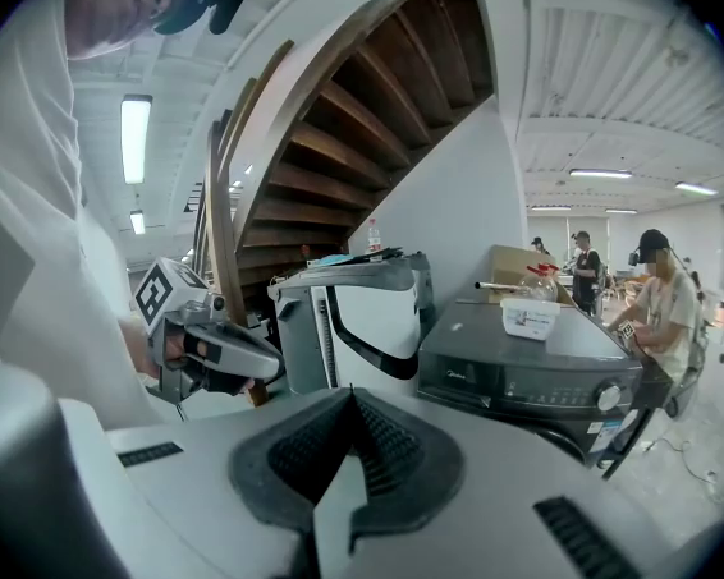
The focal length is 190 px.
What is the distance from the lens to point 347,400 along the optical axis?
0.097m

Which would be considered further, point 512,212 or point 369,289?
point 512,212

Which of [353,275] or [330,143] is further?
[330,143]

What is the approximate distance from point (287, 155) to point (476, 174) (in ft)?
4.934

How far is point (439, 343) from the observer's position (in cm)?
50.8

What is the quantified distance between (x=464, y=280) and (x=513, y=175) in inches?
40.42

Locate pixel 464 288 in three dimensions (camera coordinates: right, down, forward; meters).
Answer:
(0.963, -0.018, 1.695)

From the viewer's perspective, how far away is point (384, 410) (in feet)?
0.270

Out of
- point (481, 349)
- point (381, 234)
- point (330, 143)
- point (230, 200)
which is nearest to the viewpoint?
point (481, 349)

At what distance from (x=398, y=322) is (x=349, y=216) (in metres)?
1.568

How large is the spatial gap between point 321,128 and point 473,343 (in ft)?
4.432

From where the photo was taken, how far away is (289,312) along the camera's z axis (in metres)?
0.842

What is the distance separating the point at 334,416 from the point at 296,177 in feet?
4.530

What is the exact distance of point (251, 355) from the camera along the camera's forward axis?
0.163 meters

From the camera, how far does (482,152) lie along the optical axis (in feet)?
4.362

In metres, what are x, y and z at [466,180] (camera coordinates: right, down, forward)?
(0.911, -0.956, 1.468)

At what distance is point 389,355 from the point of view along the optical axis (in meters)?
0.739

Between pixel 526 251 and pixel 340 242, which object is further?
pixel 340 242

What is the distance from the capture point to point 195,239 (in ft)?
5.417

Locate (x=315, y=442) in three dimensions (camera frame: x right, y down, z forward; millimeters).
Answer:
(-21, 71, 74)

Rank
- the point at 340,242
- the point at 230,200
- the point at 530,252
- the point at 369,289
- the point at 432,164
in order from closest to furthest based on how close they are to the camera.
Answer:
1. the point at 369,289
2. the point at 230,200
3. the point at 530,252
4. the point at 432,164
5. the point at 340,242

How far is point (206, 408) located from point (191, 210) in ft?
10.619

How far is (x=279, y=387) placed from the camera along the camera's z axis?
1547 mm
